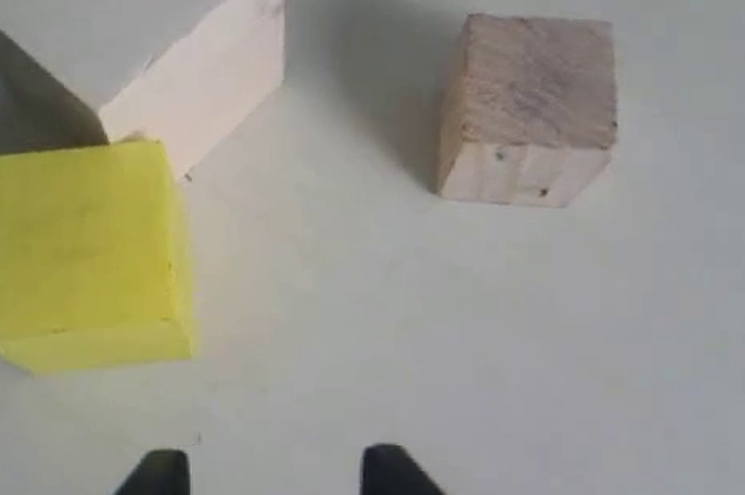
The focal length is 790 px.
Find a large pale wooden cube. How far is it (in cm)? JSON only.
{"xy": [146, 37], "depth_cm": 23.4}
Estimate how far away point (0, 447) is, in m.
0.282
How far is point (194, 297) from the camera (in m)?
0.296
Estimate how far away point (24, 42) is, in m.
0.235
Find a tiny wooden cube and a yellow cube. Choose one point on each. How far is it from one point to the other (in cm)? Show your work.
Tiny wooden cube: at (529, 109), depth ≈ 25.9 cm
Yellow cube: at (82, 253), depth ≈ 23.4 cm
Difference across the image ≈ 14.9 cm
Depth difference = 25.9 - 23.4 = 2.5 cm
Total distance = √(difference across the image² + depth difference²) = √(14.9² + 2.5²) = 15.1 cm
